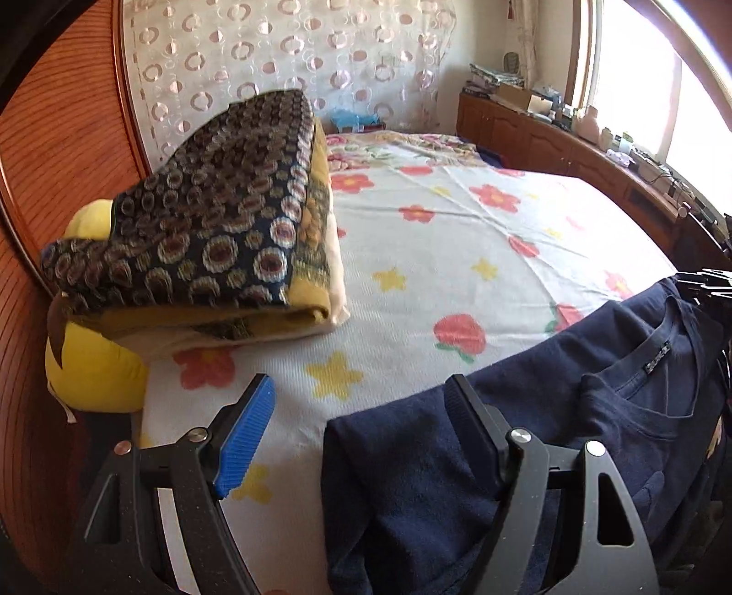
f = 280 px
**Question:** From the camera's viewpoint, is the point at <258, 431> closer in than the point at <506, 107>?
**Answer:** yep

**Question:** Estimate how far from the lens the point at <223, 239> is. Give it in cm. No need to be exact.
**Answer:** 11

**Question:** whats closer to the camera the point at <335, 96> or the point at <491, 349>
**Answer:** point at <491, 349>

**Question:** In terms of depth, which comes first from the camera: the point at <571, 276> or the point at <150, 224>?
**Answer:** point at <150, 224>

